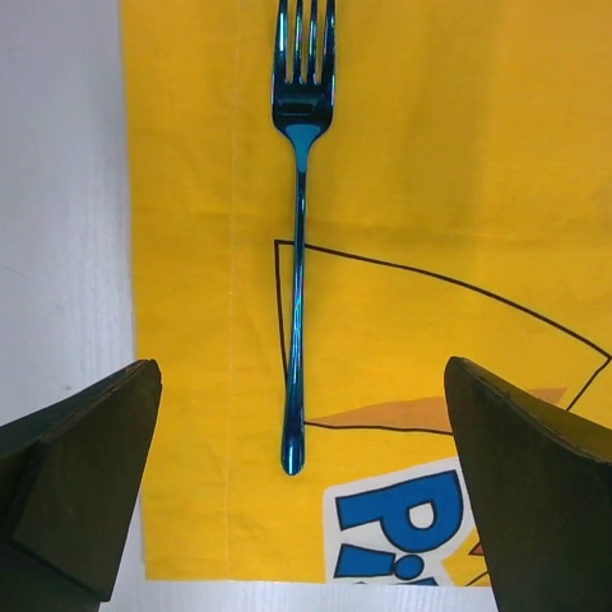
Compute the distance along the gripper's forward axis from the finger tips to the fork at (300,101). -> 0.101 m ahead.
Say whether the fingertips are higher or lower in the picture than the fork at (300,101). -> The fingertips are lower in the picture.
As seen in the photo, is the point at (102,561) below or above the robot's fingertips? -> In the photo, the point at (102,561) is below the robot's fingertips.
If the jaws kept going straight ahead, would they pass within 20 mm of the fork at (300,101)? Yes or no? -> no
